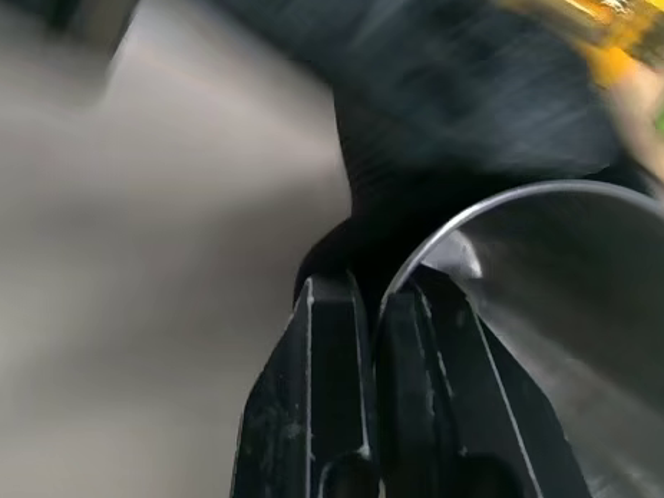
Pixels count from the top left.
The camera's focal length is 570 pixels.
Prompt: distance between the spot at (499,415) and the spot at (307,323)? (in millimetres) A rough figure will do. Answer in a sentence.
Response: That's roughly 25 mm.

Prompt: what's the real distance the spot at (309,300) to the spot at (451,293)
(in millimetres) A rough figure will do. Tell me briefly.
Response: Looks like 19 mm.

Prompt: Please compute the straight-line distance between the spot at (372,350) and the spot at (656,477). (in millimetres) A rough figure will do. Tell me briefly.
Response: Estimated: 54 mm.

